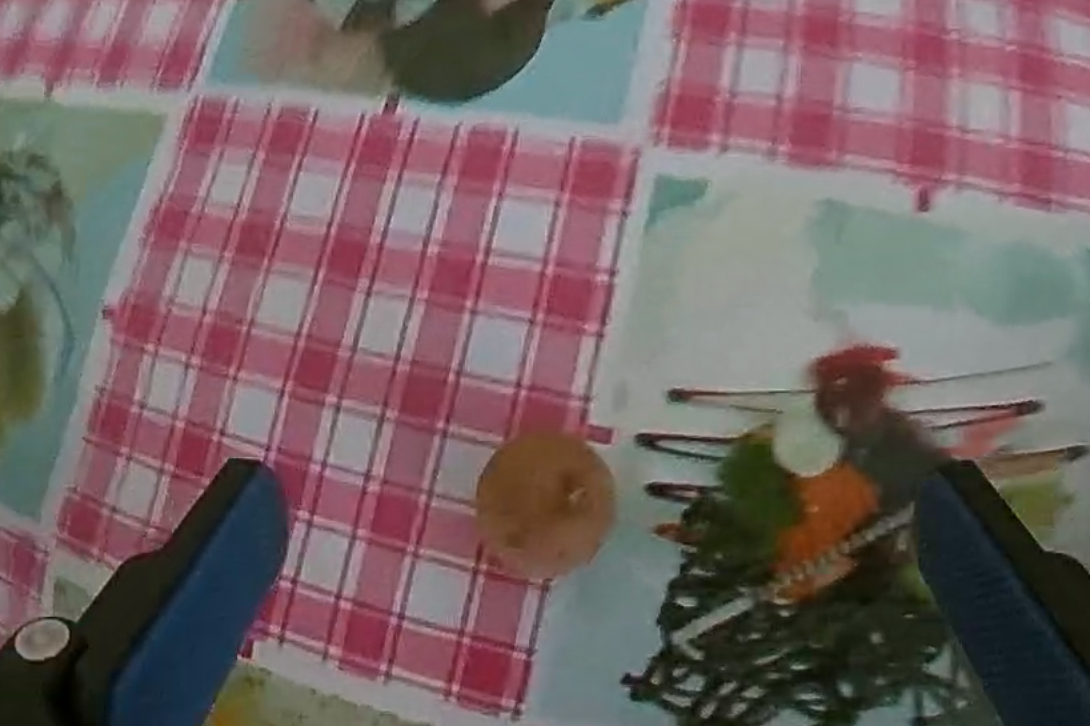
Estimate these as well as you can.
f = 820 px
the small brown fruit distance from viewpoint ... 13.9 cm
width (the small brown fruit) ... 2.5 cm
